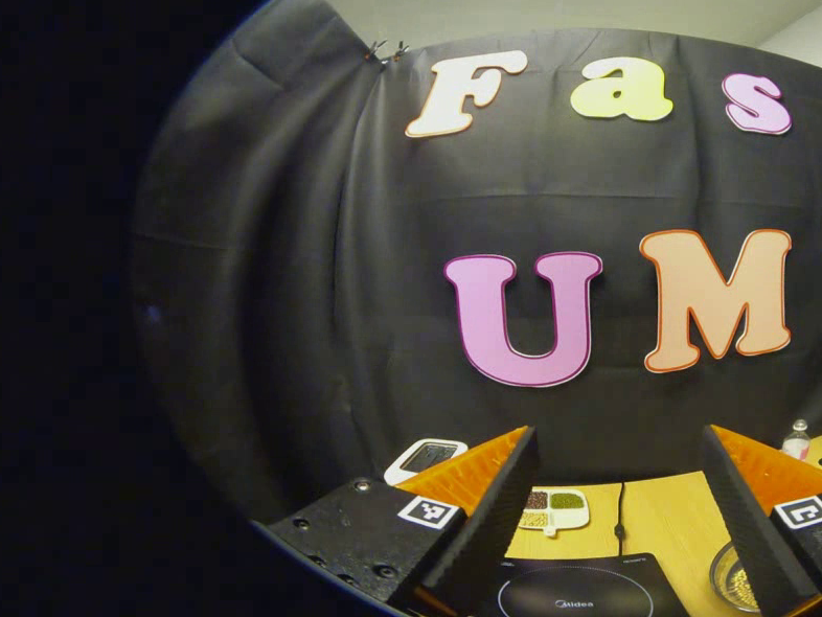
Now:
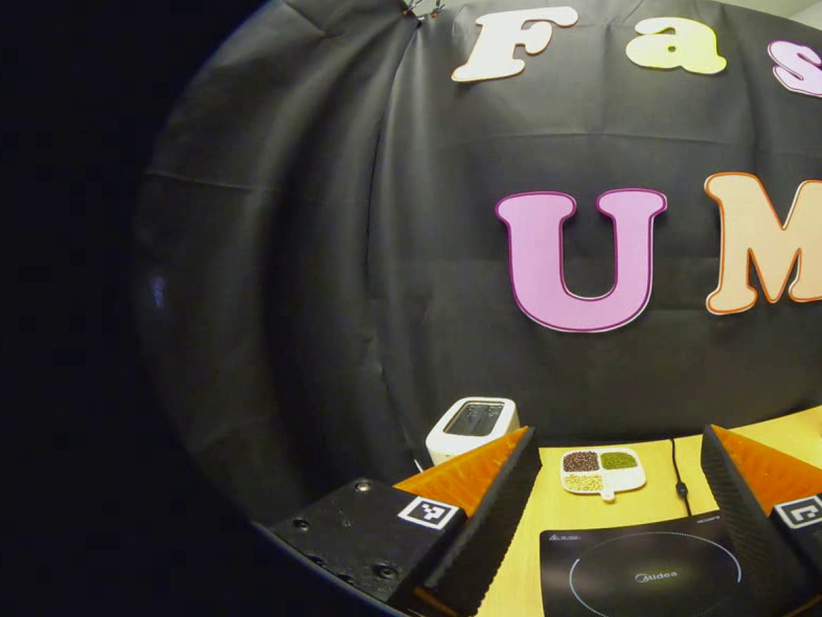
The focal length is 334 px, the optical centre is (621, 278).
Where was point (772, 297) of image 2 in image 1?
[717, 353]
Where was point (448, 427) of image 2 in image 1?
[405, 464]
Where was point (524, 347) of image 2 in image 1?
[476, 397]
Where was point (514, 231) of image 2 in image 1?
[460, 293]
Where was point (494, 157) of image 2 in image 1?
[441, 218]
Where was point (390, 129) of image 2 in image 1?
[351, 184]
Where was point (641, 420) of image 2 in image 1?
[590, 466]
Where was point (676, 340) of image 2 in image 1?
[621, 393]
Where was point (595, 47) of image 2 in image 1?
[541, 97]
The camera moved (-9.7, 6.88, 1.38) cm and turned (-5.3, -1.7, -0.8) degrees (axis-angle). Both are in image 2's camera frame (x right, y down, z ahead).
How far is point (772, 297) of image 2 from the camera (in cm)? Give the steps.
Match in image 1: (717, 353)
Lens distortion: too large to triangulate
Depth by eye ≈ 63.1 cm
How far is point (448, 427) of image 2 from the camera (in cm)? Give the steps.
Match in image 1: (405, 464)
Lens distortion: too large to triangulate
Depth by eye ≈ 45.9 cm
